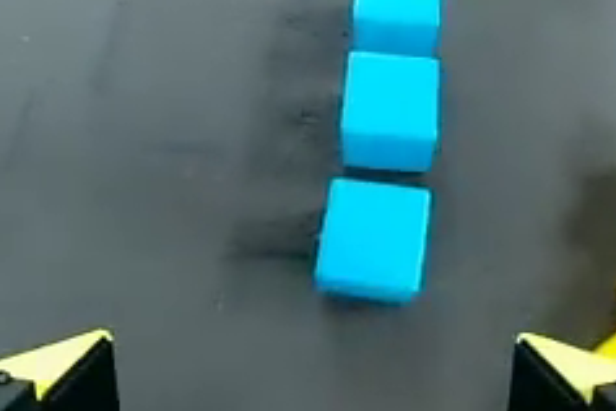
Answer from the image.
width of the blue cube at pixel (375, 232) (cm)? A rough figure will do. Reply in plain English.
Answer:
To grasp the blue cube at pixel (375, 232), the gripper must open about 3 cm.
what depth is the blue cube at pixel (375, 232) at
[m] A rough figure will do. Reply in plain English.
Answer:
The blue cube at pixel (375, 232) appears at a camera distance of 0.16 m.
